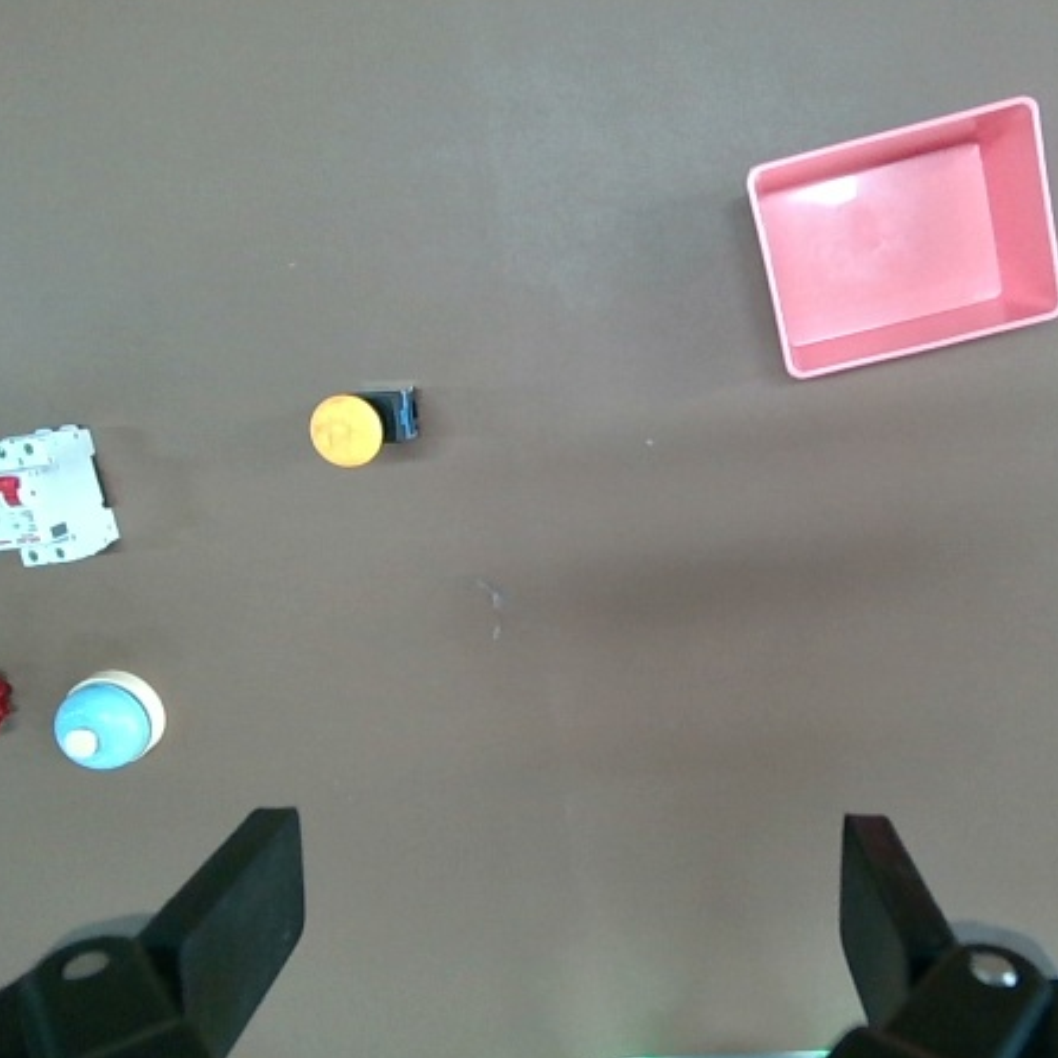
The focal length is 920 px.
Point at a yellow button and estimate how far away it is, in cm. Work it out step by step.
Position in the image: (342, 428)
Edge pixels: (311, 430), (383, 430)
Size in pixels = 383 - 311 = 72 px
True size ≈ 3.9 cm
Depth = focal length * true size / size in pixels = 920 * 3.9 / 72 = 49.8 cm
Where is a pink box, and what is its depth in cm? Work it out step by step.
Position in the image: (907, 238)
Edge pixels: (766, 274), (1050, 204)
Size in pixels = sqrt((1050 - 766)^2 + (274 - 204)^2) = 292 px
True size ≈ 15.3 cm
Depth = focal length * true size / size in pixels = 920 * 15.3 / 292 = 48.2 cm
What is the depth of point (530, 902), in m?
0.649
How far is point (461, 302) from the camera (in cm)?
54.7
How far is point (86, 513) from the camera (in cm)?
56.8
